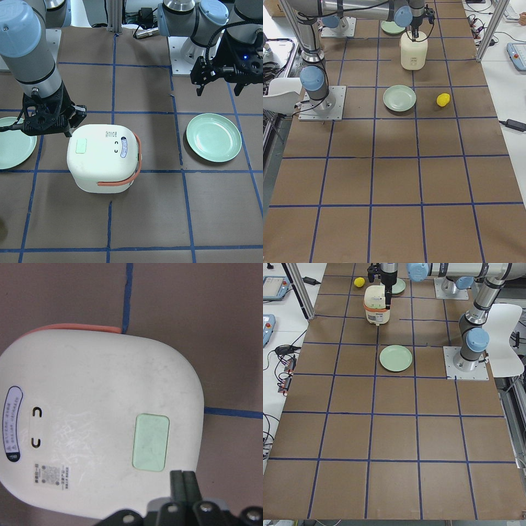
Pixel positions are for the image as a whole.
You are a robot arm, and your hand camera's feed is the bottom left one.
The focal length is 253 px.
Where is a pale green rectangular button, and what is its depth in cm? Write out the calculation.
Position in the image: (150, 441)
Endpoints: (147, 470), (153, 414)
Size in pixels = sqrt((153 - 147)^2 + (470 - 414)^2) = 56 px
Actual size ≈ 4.6 cm
Distance = focal length * actual size / size in pixels = 253 * 4.6 / 56 = 20.8 cm
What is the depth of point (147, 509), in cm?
18.4
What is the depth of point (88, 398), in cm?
19.7
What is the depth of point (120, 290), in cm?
37.2
